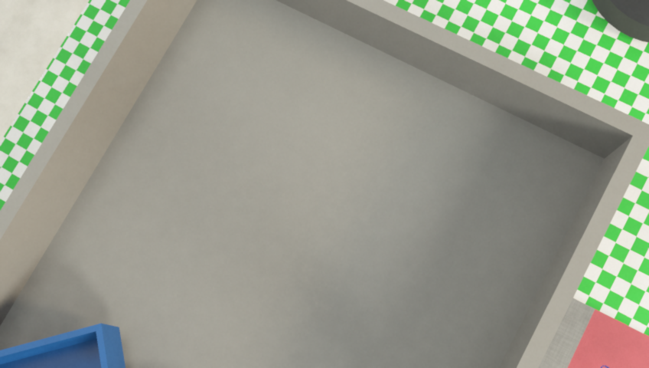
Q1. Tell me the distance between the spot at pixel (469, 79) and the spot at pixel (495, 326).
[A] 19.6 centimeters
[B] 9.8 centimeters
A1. A

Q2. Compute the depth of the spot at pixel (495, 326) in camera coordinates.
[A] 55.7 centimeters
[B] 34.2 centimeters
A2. A

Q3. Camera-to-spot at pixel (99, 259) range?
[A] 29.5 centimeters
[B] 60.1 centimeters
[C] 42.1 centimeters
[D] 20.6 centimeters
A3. B

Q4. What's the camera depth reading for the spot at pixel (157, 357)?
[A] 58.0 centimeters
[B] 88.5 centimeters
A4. A

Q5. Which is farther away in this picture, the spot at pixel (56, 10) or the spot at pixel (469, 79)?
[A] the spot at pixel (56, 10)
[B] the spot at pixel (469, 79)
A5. A

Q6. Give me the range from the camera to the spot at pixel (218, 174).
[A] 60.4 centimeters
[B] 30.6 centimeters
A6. A

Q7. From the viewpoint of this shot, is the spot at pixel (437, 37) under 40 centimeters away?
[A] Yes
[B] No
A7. B

